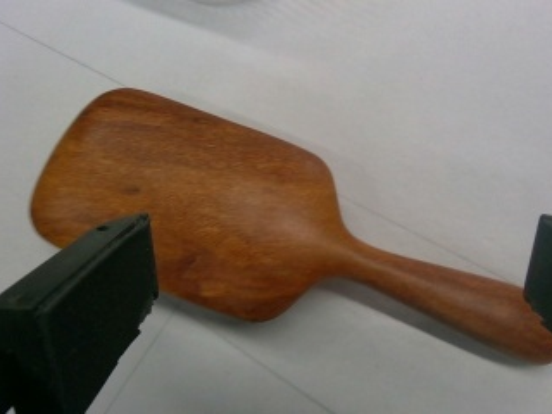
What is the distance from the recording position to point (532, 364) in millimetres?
158

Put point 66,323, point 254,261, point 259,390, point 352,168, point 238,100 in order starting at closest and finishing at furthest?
point 66,323
point 254,261
point 259,390
point 352,168
point 238,100

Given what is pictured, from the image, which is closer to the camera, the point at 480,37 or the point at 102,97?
the point at 102,97

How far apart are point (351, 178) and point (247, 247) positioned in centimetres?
7.8

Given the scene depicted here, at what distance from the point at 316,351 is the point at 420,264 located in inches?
2.50

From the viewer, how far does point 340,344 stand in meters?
0.18

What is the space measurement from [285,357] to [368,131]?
0.13 metres

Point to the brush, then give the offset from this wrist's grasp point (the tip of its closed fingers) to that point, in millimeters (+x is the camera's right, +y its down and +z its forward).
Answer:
(225, 228), offset (-38, 3, 47)

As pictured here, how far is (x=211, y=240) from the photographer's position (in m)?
0.16

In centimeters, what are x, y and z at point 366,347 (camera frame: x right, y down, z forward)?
(4.3, 6.6, 17.3)

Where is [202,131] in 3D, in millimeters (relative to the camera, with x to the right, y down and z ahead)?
(-33, -34, 174)

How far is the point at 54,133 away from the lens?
248 millimetres

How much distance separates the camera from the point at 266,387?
0.17 metres

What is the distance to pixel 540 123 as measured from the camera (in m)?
0.19

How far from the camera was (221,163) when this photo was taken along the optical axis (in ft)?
0.55

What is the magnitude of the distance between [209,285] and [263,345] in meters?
0.05

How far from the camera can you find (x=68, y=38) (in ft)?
0.90

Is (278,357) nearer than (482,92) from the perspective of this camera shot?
Yes
